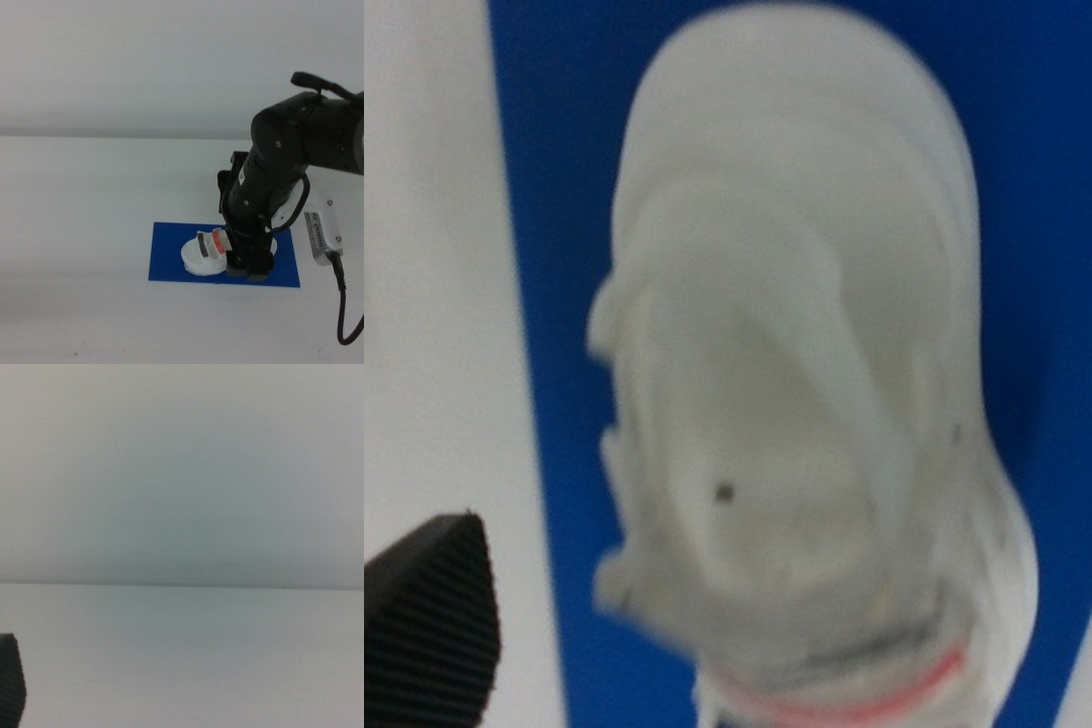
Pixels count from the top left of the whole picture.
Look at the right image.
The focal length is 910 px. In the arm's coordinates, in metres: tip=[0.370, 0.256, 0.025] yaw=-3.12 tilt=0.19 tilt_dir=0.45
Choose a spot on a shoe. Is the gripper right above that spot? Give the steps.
Shoe: at (805, 384)
Where the gripper would land: (839, 559)
Gap right in the image ~ -0.006 m
Gap up in the image ~ 0.024 m
Image right, in the arm's axes = (cos(yaw), sin(yaw)) = (cos(-3.12), sin(-3.12)) = (-1.000, -0.022)
Image up, in the arm's axes = (-sin(yaw), cos(yaw)) = (0.022, -1.000)
Move = gap right * image right + gap up * image up = -0.006 * (-1.000, -0.022) + 0.024 * (0.022, -1.000) = (0.007, -0.024) m
New position = tip + move = (0.370, 0.256) + (0.007, -0.024) = (0.377, 0.232) m
Distance to move = sqrt(0.007**2 + (-0.024)**2) = 0.025 m
Lined up (within 0.02 m)? 0.025 >= 0.02, so no
